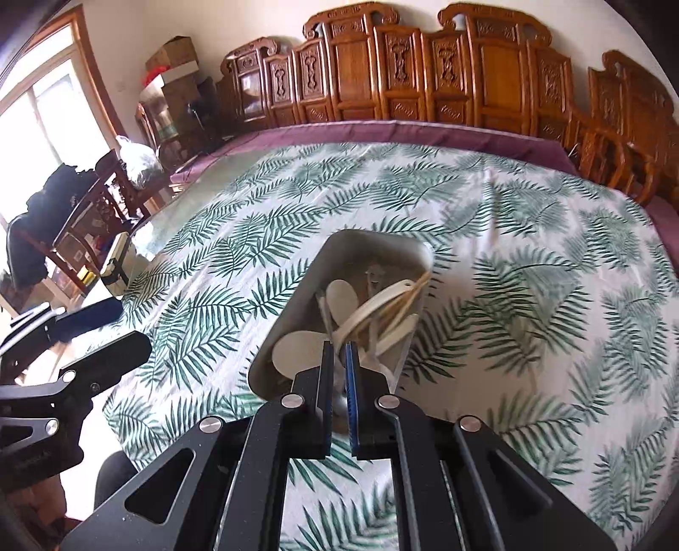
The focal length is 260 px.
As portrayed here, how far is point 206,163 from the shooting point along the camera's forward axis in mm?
1165

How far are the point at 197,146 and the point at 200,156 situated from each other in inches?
6.62

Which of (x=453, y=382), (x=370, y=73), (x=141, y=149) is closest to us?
(x=453, y=382)

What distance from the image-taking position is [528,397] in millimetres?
185

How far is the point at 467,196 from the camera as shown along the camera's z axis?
1.266ft

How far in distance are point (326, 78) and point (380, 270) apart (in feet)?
4.22

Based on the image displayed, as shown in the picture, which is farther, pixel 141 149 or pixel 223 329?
pixel 141 149

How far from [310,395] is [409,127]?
113.6 centimetres

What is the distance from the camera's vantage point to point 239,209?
50.8 cm

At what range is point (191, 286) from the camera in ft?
1.25

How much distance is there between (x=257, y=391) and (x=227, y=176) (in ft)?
2.18

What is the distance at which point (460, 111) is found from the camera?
2.850ft

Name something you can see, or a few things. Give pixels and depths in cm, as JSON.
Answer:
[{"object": "utensils", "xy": [374, 314], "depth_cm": 25.8}, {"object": "metal tray", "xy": [293, 305], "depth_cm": 25.6}]

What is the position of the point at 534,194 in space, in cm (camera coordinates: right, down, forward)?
(36.4, -17.0, 36.2)

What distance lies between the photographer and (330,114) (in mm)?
1163

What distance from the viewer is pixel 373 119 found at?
1.09 metres

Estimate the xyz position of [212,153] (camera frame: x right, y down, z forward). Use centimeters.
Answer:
(-75.8, -80.5, 130.3)

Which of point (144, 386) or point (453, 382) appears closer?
point (453, 382)
